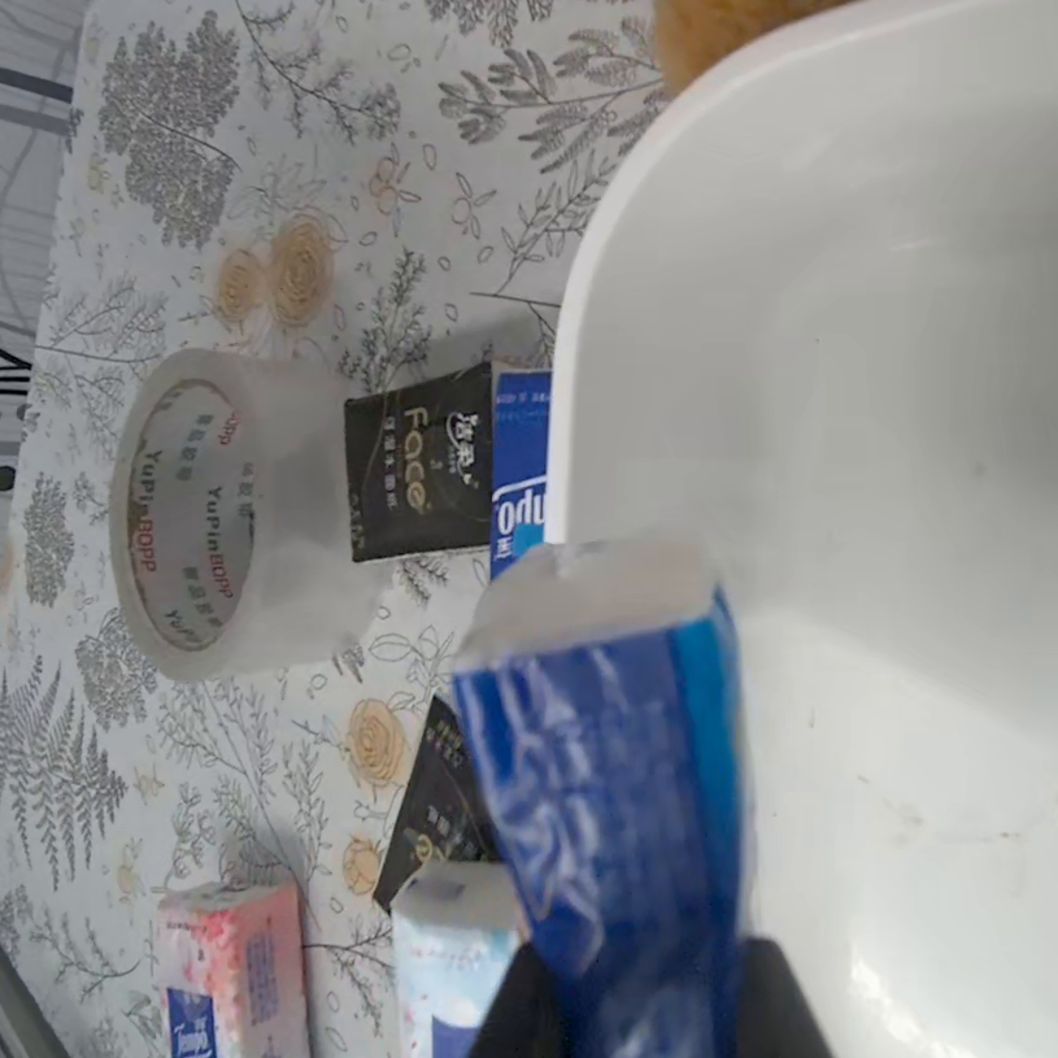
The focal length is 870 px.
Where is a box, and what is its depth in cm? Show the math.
Location: (230, 935)
Endpoints: (168, 1028), (305, 1020)
Size in pixels = sqrt((305 - 168)**2 + (1028 - 1020)**2) = 137 px
Physical size ~ 4.6 cm
Depth = focal length * physical size / size in pixels = 870 * 4.6 / 137 = 29.2 cm
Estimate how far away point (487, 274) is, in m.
0.264
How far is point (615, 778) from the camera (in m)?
0.077
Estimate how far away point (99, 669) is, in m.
0.404
